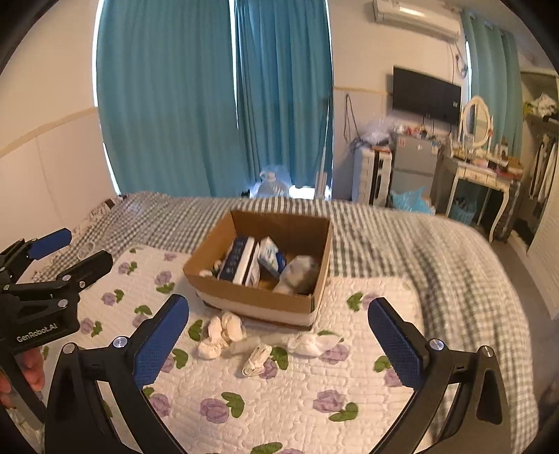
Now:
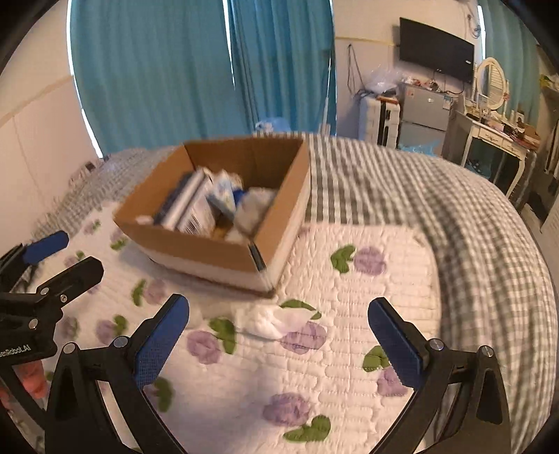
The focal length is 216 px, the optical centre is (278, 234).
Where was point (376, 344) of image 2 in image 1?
[381, 354]
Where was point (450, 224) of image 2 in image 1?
[429, 272]
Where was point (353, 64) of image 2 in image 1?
[349, 114]
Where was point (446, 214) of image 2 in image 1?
[427, 264]
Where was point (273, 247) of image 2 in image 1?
[318, 298]
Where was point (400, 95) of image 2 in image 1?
[392, 144]
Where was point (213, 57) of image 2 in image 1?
[221, 103]
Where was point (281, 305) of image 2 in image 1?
[318, 333]
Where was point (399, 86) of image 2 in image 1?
[391, 135]
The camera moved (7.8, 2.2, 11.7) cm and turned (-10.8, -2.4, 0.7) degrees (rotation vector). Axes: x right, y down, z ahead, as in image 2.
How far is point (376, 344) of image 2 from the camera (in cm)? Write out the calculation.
Match in image 1: (381, 354)
Lens distortion: too large to triangulate
Depth ≈ 19.3 cm
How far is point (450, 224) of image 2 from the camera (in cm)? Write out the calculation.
Match in image 1: (429, 272)
Lens distortion: too large to triangulate
Depth ≈ 25.8 cm
